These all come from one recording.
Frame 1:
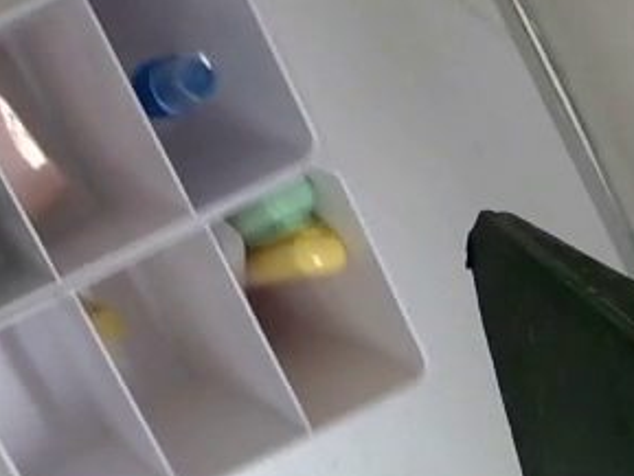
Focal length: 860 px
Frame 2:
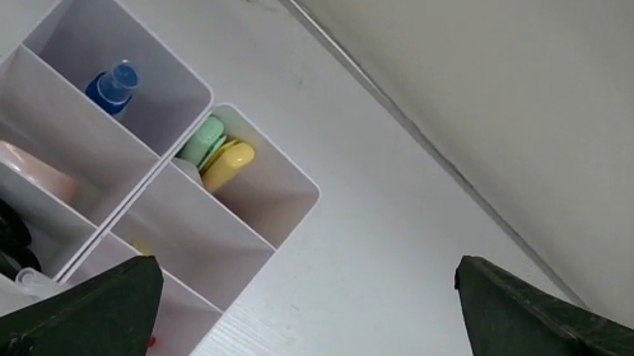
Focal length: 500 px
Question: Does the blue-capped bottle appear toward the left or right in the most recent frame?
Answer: Left

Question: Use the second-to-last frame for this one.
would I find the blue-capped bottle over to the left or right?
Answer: Left

